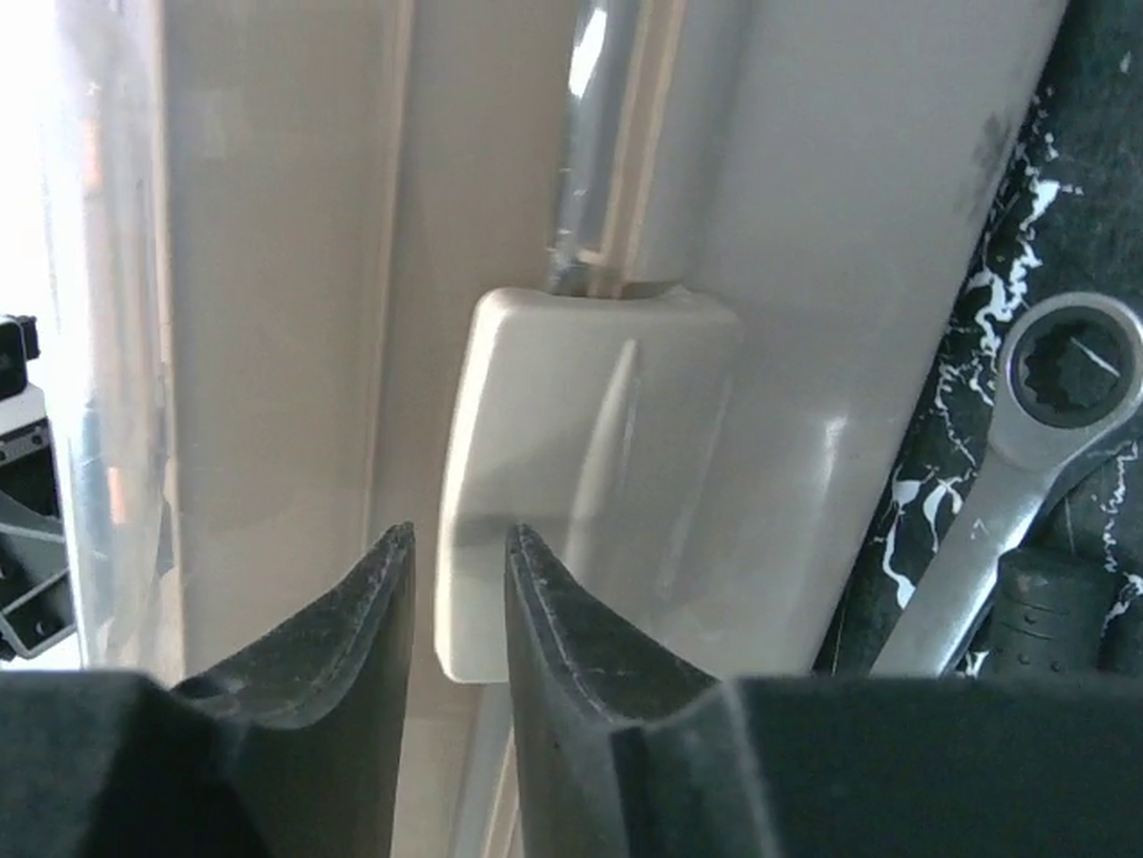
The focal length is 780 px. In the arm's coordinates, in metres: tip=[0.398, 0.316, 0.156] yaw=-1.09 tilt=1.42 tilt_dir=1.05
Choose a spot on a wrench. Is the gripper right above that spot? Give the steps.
Wrench: at (1054, 443)
Spot straight below the gripper: (494, 536)
Error right in the picture ≈ 0.021 m
Error up in the picture ≈ 0.019 m
Picture right, in the arm's axes = (cos(yaw), sin(yaw)) = (cos(-1.09), sin(-1.09)) = (0.462, -0.887)
Picture up, in the arm's axes = (-sin(yaw), cos(yaw)) = (0.887, 0.462)
Move = error right × picture right + error up × picture up = 0.021 × (0.462, -0.887) + 0.019 × (0.887, 0.462) = (0.027, -0.010) m
New position = tip + move = (0.398, 0.316) + (0.027, -0.010) = (0.425, 0.306) m
Length of the move = √(0.027² + (-0.010)²) = 0.029 m
Lined up (within 0.02 m)? 0.029 ≥ 0.02, so no
